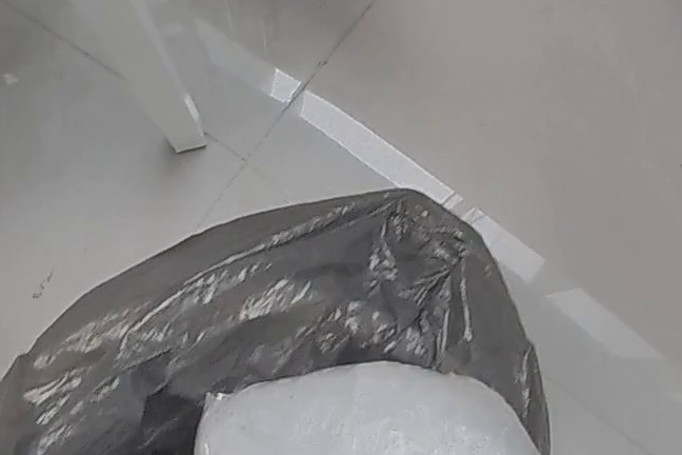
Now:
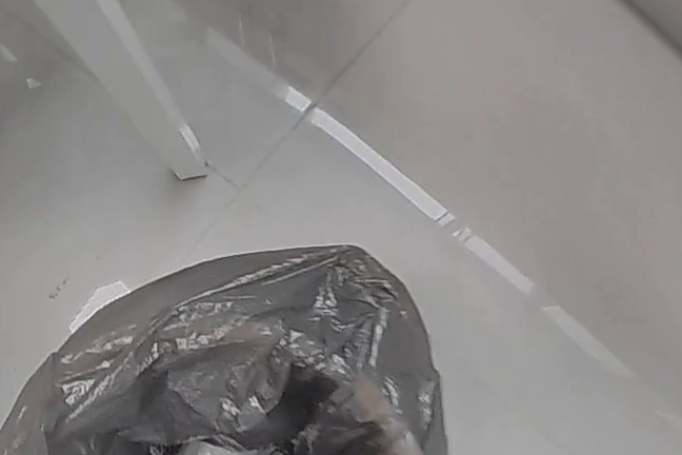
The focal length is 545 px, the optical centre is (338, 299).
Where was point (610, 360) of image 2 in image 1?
[668, 332]
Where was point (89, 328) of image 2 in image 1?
[71, 317]
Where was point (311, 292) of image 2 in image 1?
[363, 249]
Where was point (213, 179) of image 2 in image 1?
[214, 150]
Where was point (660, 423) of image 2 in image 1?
out of view
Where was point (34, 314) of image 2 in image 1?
[15, 318]
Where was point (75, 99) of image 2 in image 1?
[52, 73]
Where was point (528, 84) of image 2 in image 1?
[557, 33]
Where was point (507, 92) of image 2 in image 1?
[535, 42]
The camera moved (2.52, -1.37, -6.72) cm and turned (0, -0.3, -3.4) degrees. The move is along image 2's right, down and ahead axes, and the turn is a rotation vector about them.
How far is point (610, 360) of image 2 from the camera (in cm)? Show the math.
In image 1: (668, 332)
Lens distortion: too large to triangulate
Estimated depth ≈ 52.5 cm
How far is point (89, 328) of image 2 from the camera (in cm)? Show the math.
In image 1: (71, 317)
Lens distortion: too large to triangulate
Estimated depth ≈ 25.7 cm
